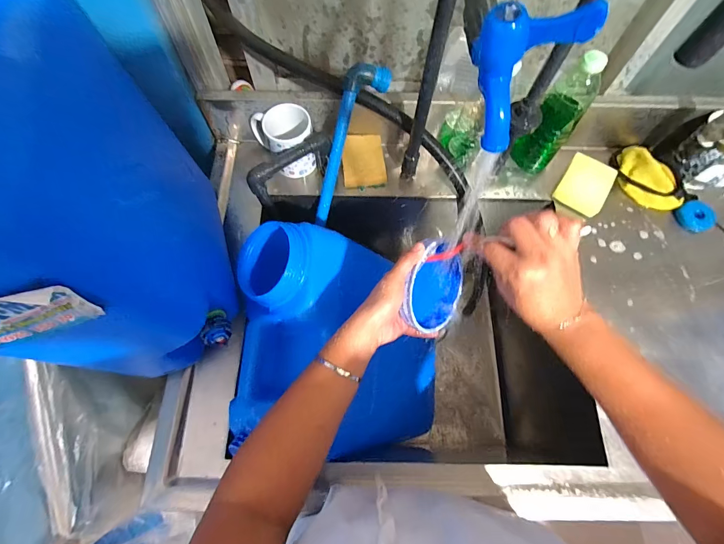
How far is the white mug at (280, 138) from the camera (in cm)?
60.8
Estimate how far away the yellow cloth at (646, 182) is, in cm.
61.9
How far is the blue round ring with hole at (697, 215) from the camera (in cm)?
60.4
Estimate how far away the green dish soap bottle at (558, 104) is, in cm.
57.2
